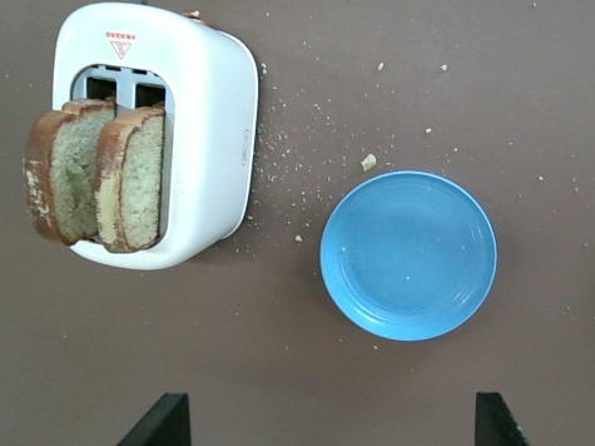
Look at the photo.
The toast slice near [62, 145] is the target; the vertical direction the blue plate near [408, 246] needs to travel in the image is up.
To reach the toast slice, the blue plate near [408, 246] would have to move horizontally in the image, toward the left.
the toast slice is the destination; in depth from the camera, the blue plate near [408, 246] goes closer
